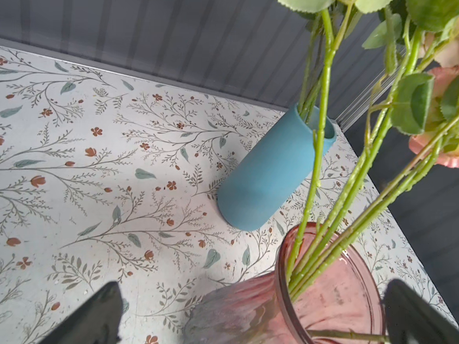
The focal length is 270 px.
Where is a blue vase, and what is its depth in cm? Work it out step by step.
Pixel: (277, 165)
Opposite edges: (253, 148), (297, 187)
Span in pixels = sqrt((297 - 253)**2 + (187 - 148)**2) = 59 px
True span ~ 8.2 cm
Distance = focal length * true span / span in pixels = 270 * 8.2 / 59 = 37.5 cm
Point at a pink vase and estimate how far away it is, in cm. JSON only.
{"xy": [246, 336], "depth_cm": 23.8}
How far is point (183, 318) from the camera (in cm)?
33.2
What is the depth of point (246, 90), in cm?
71.1
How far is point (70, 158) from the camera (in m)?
0.378
